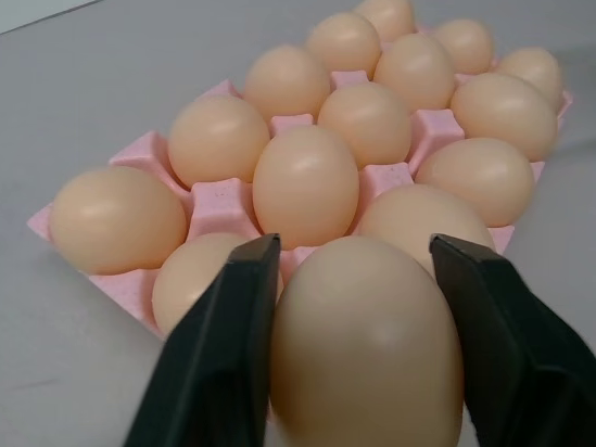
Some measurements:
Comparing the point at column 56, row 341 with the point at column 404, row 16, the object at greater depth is the point at column 404, row 16.
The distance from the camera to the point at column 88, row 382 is 13.7 cm.
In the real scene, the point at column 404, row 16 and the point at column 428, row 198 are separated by 15.5 cm, point to point.
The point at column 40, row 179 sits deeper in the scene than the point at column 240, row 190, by 3.9 cm.
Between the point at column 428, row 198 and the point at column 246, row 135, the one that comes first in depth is the point at column 428, row 198.
